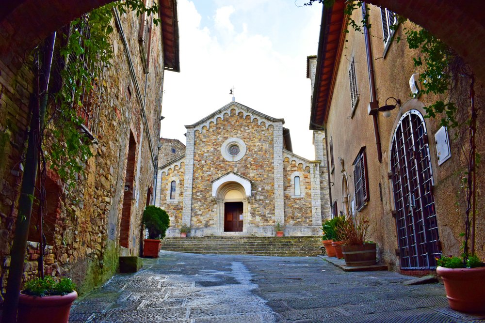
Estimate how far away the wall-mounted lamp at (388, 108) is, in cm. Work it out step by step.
Endpoints: (399, 99), (383, 116)
Physical size ≈ 34.2 cm
Size in the image = √((399 − 383)² + (116 − 99)²) = 23 px
Focal length ≈ 380 px
Distance from the camera = focal length × physical size / size in the image = 380 × 34.2 / 23 = 565.0 cm
